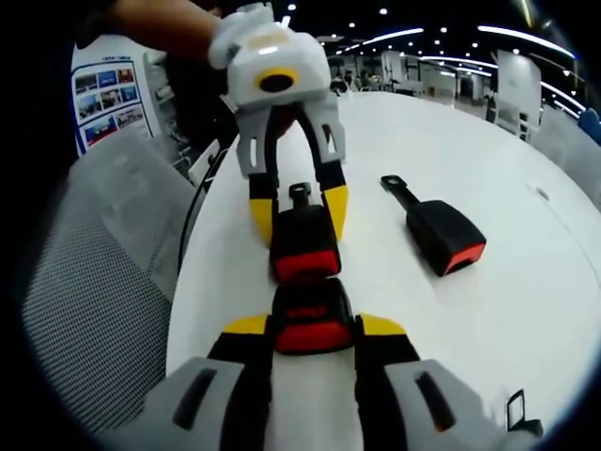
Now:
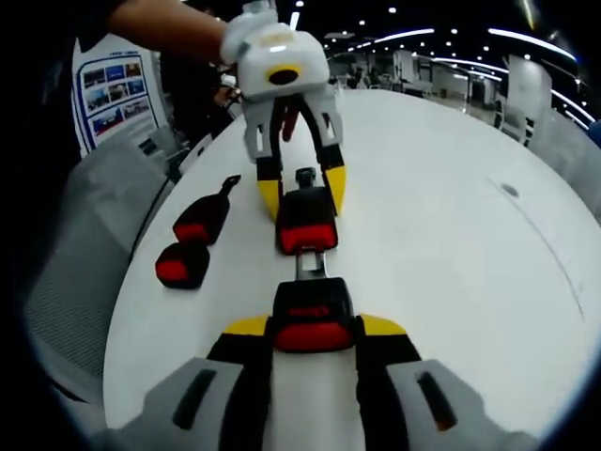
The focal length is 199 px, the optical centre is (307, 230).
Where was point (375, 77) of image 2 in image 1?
[365, 79]
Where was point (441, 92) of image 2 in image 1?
[429, 90]
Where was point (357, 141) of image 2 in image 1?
[413, 147]
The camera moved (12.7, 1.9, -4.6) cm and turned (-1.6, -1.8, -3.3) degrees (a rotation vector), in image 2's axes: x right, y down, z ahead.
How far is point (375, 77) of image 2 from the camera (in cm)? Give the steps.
Match in image 1: (365, 79)
Lens distortion: too large to triangulate
Depth by eye: about 417.8 cm
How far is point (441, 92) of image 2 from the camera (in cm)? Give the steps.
Match in image 1: (429, 90)
Lens distortion: too large to triangulate
Depth by eye: about 353.9 cm
